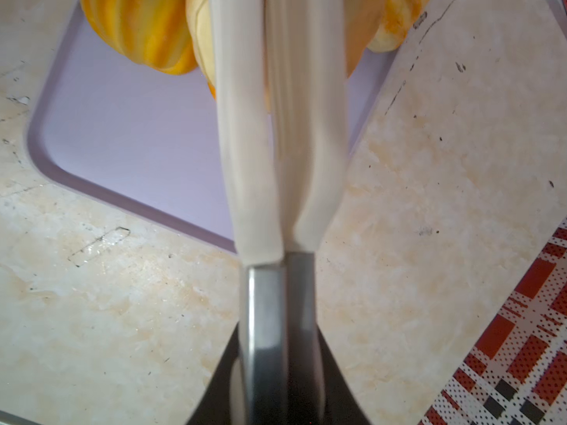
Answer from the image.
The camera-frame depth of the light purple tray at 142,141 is 236 mm.
